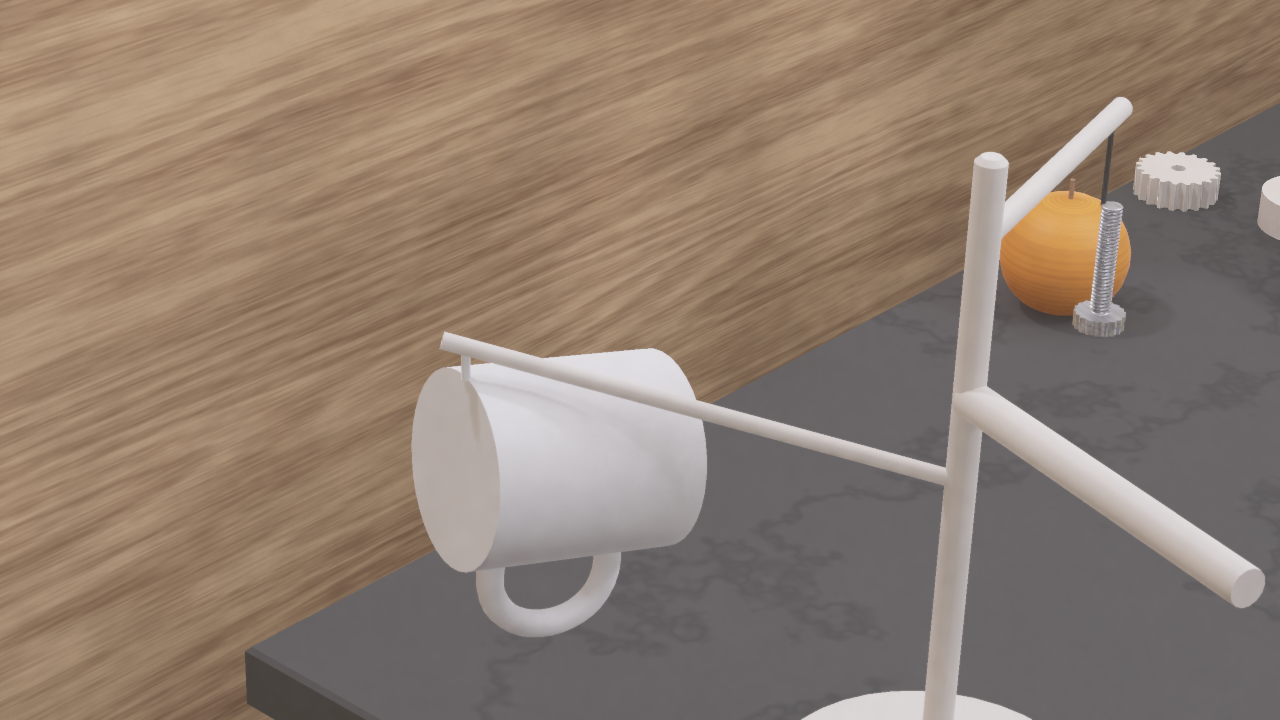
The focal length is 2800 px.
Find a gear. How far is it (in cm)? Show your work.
Position in the image: (1177, 181)
Opposite edges: (1135, 176), (1218, 186)
Size in the image = √((1218 - 1135)² + (186 - 176)²) = 84 px
Physical size ≈ 4.5 cm
Distance from the camera = focal length · physical size / size in the image = 2800 · 4.5 / 84 = 150.0 cm
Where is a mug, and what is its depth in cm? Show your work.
Position in the image: (554, 476)
Opposite edges: (413, 474), (672, 544)
Size in the image = √((672 - 413)² + (544 - 474)²) = 268 px
Physical size ≈ 9.4 cm
Distance from the camera = focal length · physical size / size in the image = 2800 · 9.4 / 268 = 98.2 cm
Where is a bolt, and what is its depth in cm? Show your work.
Position in the image: (1100, 306)
Opposite edges: (1096, 336), (1113, 202)
Size in the image = √((1113 - 1096)² + (336 - 202)²) = 135 px
Physical size ≈ 5.1 cm
Distance from the camera = focal length · physical size / size in the image = 2800 · 5.1 / 135 = 105.8 cm
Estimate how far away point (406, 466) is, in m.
1.444
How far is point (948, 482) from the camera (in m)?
0.961
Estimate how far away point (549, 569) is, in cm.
117.2
